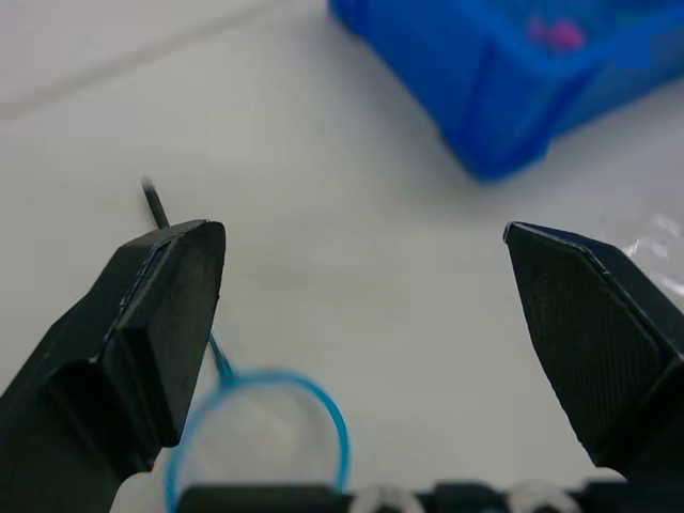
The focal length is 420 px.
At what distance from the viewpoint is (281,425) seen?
6.67 inches

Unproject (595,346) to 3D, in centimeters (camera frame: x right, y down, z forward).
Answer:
(4.1, 1.5, 6.7)

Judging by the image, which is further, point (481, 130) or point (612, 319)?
point (481, 130)

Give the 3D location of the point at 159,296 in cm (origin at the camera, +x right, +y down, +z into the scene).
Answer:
(-2.8, 0.6, 6.2)

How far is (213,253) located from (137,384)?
35 mm

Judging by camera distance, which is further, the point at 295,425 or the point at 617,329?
the point at 295,425

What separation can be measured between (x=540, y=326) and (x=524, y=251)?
0.67 inches

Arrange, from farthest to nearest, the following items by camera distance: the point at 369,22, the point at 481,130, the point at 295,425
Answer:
the point at 369,22
the point at 481,130
the point at 295,425

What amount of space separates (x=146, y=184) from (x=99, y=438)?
18.9cm

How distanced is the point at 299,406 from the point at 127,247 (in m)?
0.121

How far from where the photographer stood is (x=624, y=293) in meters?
0.063

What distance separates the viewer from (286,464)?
0.539 ft

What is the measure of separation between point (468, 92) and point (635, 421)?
0.197 metres

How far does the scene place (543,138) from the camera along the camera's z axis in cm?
23.2

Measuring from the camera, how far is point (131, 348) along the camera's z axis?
0.058 m

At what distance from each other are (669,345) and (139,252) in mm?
80

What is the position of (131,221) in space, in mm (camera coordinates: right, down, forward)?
(-106, -16, 208)

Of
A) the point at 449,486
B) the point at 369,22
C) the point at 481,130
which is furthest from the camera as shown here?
the point at 369,22

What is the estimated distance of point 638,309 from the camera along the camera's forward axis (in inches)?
2.38

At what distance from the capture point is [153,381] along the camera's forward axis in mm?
62

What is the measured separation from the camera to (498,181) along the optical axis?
243mm

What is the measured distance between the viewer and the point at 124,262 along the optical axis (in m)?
0.066

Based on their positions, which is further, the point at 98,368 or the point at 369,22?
the point at 369,22
